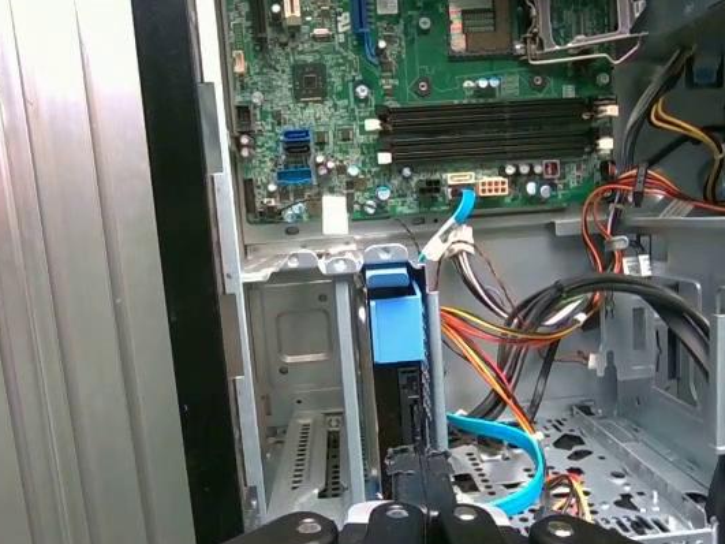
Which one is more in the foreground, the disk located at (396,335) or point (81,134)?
Should be the disk located at (396,335).
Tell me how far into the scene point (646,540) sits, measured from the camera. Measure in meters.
Depth: 0.219 meters.
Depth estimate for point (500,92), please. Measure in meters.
I'd estimate 0.347 meters.
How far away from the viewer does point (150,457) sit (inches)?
Approximately 14.9 inches.
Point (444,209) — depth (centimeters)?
35.5 centimeters.
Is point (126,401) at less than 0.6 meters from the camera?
yes
